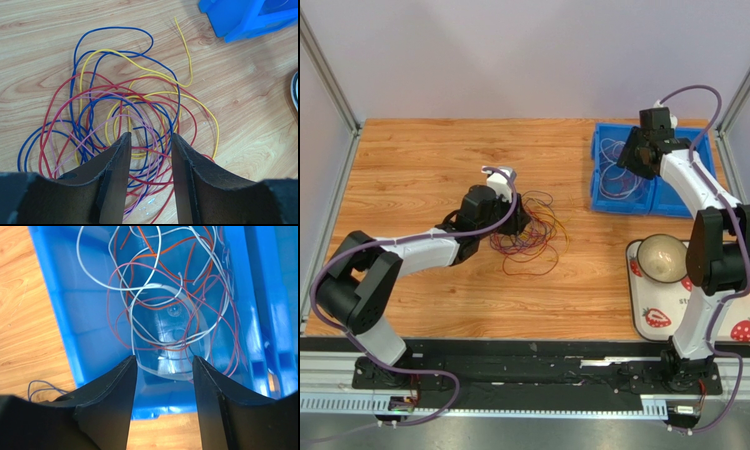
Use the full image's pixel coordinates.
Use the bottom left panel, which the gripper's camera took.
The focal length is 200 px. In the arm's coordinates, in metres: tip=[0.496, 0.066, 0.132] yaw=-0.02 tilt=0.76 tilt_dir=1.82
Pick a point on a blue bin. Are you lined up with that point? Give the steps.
Blue bin: pixel (62, 296)
Where the gripper would land, going straight down: (185, 338)
Offset right in the picture ~ -0.084 m
Offset up in the picture ~ 0.048 m
Picture right, in the arm's axes = (cos(yaw), sin(yaw)) = (cos(-0.02), sin(-0.02)) = (1.000, -0.020)
Picture up, in the arm's axes = (-sin(yaw), cos(yaw)) = (0.020, 1.000)
Move = offset right * picture right + offset up * picture up = -0.084 * (1.000, -0.020) + 0.048 * (0.020, 1.000) = (-0.083, 0.050) m
New position = tip + move = (0.496, 0.066) + (-0.083, 0.050) = (0.413, 0.116) m
Distance to move = sqrt((-0.083)**2 + 0.050**2) = 0.097 m
Lined up (within 0.02 m)? 0.097 >= 0.02, so no
